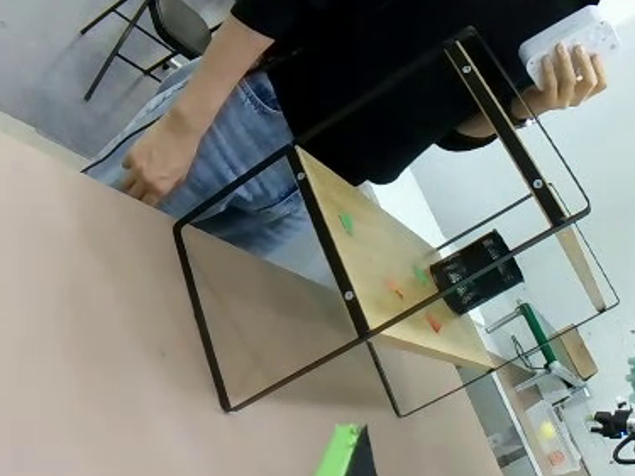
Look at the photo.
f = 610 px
Say whether the spot at pixel x=87, y=241 is located less than 500 mm from the camera that shot this. Yes or no?
No
Can you tell me which is farther away, the spot at pixel x=265, y=38 or the spot at pixel x=122, y=321?
spot at pixel x=265, y=38
Give the depth of the spot at pixel x=112, y=402 relative to the camera. Measure in mm.
524
